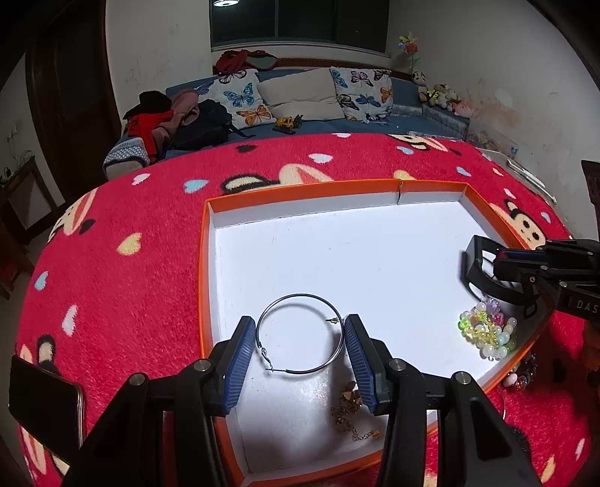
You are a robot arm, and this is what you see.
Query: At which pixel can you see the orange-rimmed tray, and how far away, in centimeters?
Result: (x=204, y=262), 14cm
